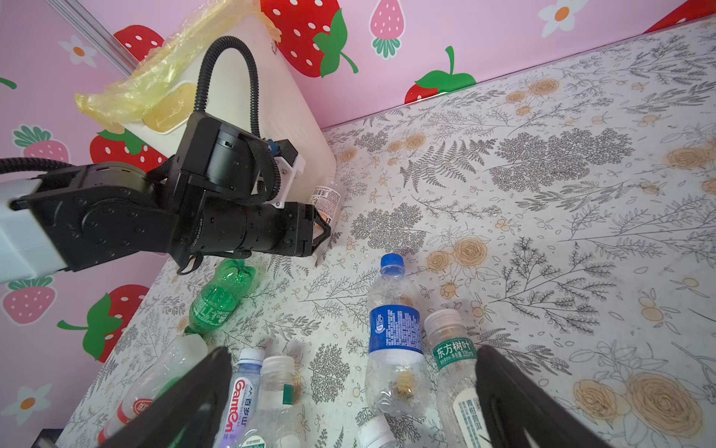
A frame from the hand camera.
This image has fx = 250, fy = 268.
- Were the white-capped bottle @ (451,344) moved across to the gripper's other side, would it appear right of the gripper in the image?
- no
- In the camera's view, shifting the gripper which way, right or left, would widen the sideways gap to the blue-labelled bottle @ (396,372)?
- left
